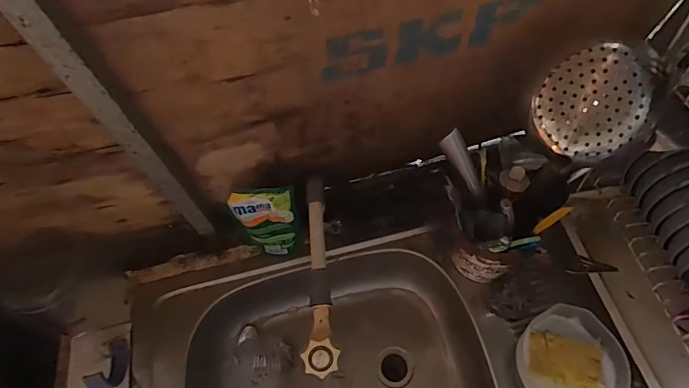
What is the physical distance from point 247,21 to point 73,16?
0.502 feet

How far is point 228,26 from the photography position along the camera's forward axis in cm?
43.6

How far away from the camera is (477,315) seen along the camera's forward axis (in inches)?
28.03

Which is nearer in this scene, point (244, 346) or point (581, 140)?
point (581, 140)

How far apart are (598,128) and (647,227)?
0.263 m

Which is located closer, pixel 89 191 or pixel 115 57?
pixel 115 57

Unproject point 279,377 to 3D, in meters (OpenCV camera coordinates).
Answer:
(-0.116, 0.330, 0.760)

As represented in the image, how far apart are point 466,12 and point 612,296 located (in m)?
0.530

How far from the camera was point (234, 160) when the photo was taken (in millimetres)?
653

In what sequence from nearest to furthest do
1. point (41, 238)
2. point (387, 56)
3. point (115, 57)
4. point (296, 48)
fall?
point (115, 57) < point (296, 48) < point (387, 56) < point (41, 238)

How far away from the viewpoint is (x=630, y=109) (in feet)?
1.605

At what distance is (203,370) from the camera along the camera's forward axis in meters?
0.758

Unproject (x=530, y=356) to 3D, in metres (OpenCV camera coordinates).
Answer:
(0.278, 0.241, 0.620)

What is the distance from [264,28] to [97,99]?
0.187 m

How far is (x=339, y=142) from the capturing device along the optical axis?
27.41 inches

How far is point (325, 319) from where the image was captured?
59.5 centimetres

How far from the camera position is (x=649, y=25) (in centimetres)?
64.8

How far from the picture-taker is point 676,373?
60.4cm

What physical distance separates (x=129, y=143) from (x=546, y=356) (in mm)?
643

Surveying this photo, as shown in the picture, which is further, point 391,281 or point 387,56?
point 391,281

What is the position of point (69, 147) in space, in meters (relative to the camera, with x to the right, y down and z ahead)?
(-0.357, -0.061, 0.554)

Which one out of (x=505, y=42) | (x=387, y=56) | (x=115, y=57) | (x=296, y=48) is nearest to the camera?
(x=115, y=57)

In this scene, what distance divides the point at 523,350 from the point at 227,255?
1.722ft
